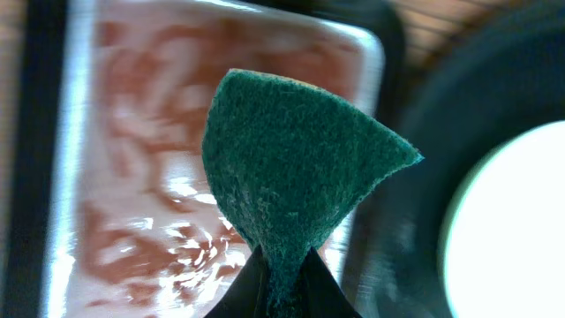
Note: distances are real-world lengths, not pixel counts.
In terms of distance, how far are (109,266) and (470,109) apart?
25.4 centimetres

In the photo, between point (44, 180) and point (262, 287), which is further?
point (44, 180)

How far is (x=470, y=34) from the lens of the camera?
0.644ft

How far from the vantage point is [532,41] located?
196mm

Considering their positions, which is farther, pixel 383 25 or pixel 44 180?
pixel 383 25

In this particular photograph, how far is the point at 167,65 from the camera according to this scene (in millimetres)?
162

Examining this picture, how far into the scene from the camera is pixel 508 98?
0.20 m

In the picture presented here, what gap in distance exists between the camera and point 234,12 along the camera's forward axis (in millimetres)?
162

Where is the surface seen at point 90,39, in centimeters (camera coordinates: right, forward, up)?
(-10.5, 15.3, 6.5)

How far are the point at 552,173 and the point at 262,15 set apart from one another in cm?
22.5

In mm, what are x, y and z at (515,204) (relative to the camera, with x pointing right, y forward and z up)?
(164, 202, -32)

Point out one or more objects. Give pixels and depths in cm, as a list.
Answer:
- green sponge [291, 168]: 8.5 cm
- metal tray [64, 132]: 15.6 cm

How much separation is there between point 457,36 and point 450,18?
13mm

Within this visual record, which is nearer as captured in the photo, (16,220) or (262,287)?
(262,287)

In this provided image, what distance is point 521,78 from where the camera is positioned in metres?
0.20

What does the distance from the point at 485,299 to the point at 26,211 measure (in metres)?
0.31

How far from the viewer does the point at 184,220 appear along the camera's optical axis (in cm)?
17.3

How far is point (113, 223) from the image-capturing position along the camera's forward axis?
0.17 meters
